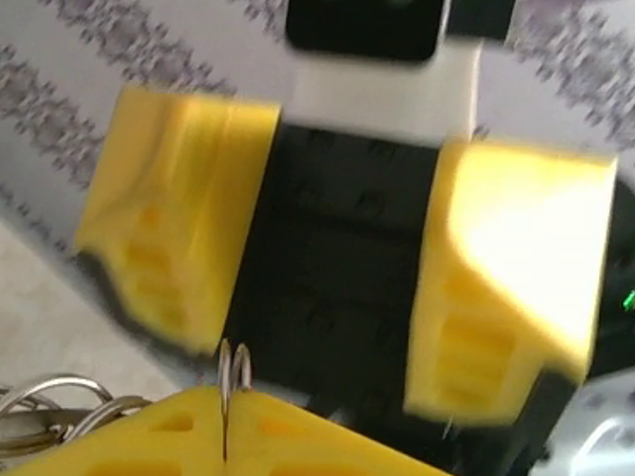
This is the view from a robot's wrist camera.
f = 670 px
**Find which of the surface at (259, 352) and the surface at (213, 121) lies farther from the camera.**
The surface at (259, 352).

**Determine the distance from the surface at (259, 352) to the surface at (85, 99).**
Approximately 0.598 m.

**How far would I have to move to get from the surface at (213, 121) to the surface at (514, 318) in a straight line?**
Approximately 0.054 m.

